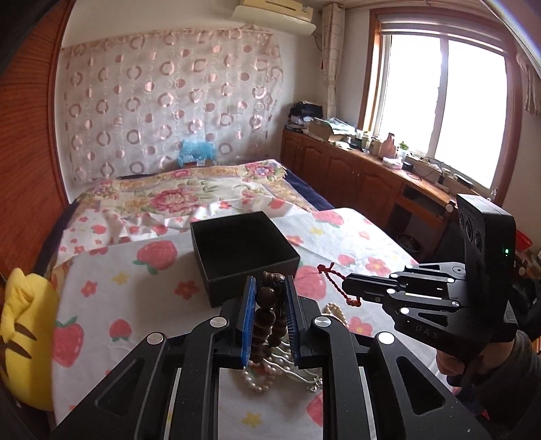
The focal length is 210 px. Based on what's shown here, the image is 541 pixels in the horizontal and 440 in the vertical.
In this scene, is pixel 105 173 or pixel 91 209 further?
pixel 105 173

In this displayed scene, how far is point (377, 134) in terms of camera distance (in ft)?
5.75

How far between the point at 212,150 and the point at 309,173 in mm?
981

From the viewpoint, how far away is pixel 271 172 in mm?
1424

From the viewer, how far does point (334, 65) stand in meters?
1.59

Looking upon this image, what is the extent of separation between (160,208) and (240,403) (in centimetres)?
99.4

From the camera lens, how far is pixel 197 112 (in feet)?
5.59

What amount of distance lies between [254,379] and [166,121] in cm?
208.2

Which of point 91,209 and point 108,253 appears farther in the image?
point 91,209

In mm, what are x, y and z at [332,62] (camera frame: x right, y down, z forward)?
(646, -1740, 1558)

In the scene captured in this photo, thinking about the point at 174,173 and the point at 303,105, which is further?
the point at 303,105

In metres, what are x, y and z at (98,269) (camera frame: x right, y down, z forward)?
(-0.296, 0.068, 0.265)

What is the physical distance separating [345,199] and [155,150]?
5.955ft

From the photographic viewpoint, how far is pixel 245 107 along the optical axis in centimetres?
184.6

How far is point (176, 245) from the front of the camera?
1.139 ft

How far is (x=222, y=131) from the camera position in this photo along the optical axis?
6.293 ft

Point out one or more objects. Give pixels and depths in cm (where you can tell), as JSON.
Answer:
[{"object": "bed", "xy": [189, 193], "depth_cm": 111.3}, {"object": "brown wooden bead bracelet", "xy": [267, 305]}, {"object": "yellow plush toy", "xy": [24, 338]}]

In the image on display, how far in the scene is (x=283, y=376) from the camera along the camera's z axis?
19.1 centimetres
